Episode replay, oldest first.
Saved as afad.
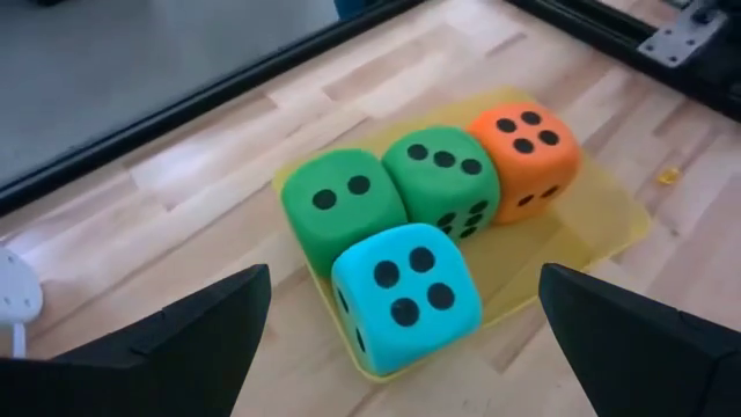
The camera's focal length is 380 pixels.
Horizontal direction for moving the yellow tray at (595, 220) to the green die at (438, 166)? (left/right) left
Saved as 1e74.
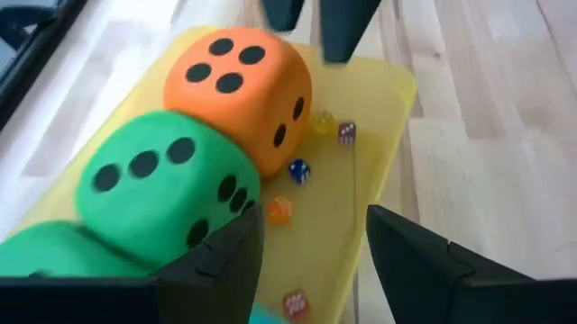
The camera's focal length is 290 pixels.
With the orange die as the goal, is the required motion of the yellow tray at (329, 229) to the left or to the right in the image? left
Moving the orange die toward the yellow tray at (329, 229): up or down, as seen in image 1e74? down
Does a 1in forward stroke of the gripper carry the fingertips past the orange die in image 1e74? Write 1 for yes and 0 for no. 0
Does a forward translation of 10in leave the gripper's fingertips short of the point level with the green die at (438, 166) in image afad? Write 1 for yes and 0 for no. 0
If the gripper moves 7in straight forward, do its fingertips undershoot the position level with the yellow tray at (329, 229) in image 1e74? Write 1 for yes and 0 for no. 0
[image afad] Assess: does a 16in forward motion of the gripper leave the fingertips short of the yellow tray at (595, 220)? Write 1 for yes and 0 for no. 0
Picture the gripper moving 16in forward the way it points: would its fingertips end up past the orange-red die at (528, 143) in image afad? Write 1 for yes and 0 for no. 1
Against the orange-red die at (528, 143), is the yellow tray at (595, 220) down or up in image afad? down
